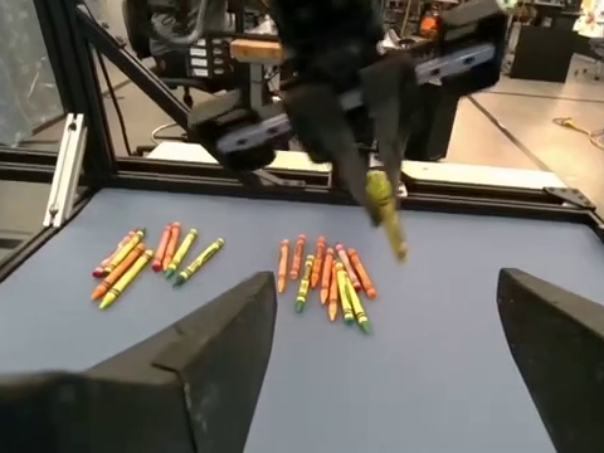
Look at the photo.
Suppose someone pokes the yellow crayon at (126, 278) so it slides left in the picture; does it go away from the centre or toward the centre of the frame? Away from the centre
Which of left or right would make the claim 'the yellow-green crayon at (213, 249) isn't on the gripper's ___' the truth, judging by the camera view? Right
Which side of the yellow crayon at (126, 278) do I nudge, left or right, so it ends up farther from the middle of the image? Right
